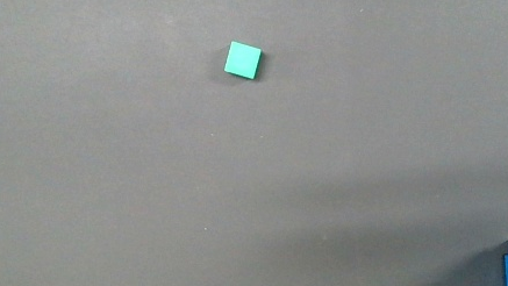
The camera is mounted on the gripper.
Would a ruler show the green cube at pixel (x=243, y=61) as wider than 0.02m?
yes

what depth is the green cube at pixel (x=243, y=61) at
Estimated at 541mm.

